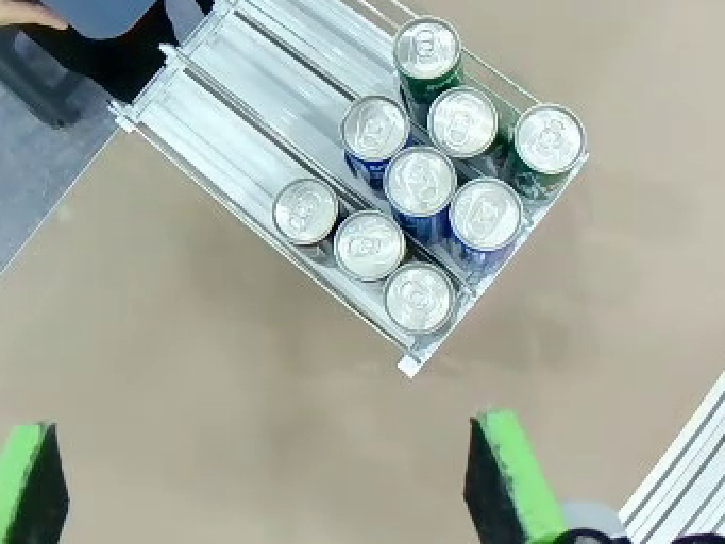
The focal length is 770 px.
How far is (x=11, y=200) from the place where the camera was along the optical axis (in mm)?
1693

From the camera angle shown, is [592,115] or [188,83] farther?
[188,83]

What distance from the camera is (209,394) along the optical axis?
68.2 centimetres

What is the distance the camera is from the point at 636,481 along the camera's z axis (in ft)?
2.079

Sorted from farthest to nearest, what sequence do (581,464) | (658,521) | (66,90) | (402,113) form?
(66,90) → (658,521) → (581,464) → (402,113)

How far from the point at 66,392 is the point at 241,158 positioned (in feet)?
0.931

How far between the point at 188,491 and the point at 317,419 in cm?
13.9

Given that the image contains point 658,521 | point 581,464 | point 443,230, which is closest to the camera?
point 443,230

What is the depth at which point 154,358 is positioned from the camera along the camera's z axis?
0.692m

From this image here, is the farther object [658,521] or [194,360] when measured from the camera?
[658,521]

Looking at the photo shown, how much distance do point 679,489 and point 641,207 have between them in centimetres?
31.8

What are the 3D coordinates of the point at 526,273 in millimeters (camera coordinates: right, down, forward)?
(144, 2, 664)

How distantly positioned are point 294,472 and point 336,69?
37.3 centimetres

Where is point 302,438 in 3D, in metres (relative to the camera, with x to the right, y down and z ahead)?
(-0.051, 0.149, 0.669)

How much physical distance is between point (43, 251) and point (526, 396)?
48.1cm

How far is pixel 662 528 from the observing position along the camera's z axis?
75.0cm

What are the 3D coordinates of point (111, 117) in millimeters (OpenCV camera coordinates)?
(-582, -356, 1688)

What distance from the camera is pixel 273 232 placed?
2.257 ft

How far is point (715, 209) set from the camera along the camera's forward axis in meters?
0.651

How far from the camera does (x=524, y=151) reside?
1.749 ft

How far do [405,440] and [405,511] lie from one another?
0.206ft

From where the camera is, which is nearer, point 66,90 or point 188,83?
point 188,83

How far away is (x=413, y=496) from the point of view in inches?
25.71
